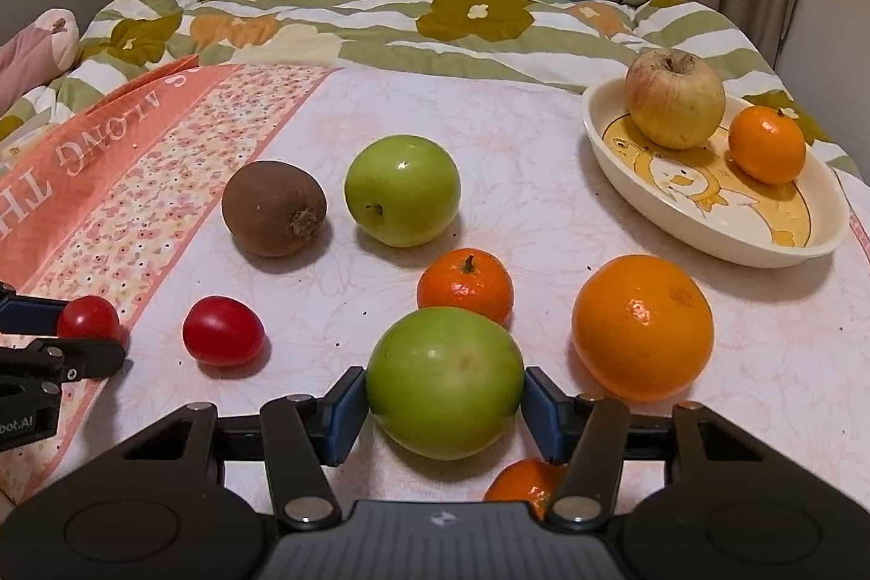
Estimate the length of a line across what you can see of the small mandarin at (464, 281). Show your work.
Physical size: about 3.8 cm
Endpoints: (423, 273), (513, 292)
Size in pixels = sqrt((513 - 423)^2 + (292 - 273)^2) = 92 px
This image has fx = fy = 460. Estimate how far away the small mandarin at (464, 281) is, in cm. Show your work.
Depth = focal length * physical size / size in pixels = 460 * 3.8 / 92 = 19.0 cm
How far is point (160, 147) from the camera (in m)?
0.303
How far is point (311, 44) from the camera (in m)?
0.839
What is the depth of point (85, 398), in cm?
16.4
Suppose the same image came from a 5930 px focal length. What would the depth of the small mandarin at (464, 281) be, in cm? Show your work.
Depth = focal length * physical size / size in pixels = 5930 * 3.8 / 92 = 244.9 cm
